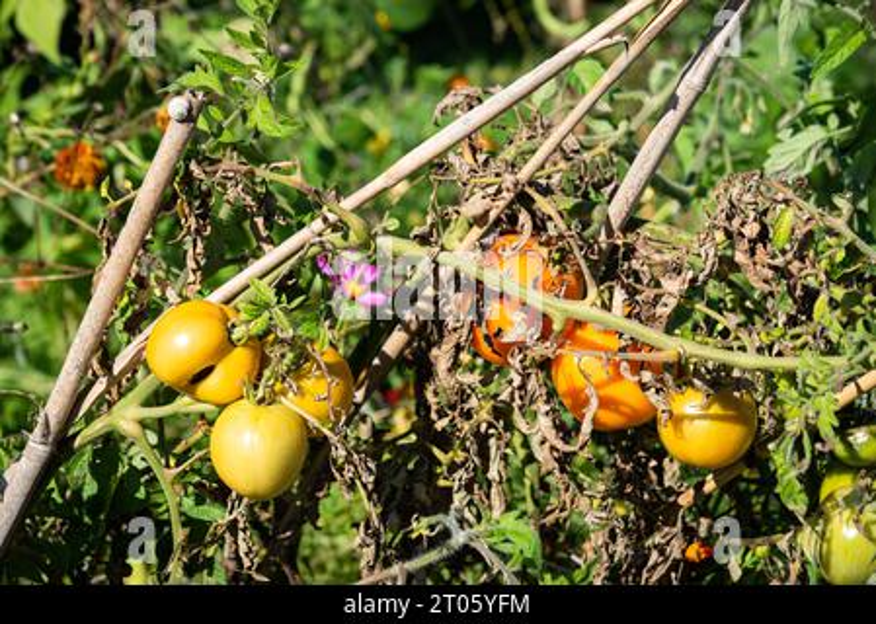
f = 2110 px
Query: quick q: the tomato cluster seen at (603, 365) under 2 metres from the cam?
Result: Yes
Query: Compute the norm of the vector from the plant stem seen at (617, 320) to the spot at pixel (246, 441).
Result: 0.2 metres
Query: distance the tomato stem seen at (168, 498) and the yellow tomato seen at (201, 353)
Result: 0.1 metres
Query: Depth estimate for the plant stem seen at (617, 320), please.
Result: 1.2 metres
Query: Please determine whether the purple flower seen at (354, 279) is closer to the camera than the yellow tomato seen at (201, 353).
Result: No
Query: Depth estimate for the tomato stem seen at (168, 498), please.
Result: 1.2 metres
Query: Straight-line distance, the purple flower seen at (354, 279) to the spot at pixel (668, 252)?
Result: 0.2 metres
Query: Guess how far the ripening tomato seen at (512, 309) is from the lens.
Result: 1.2 metres
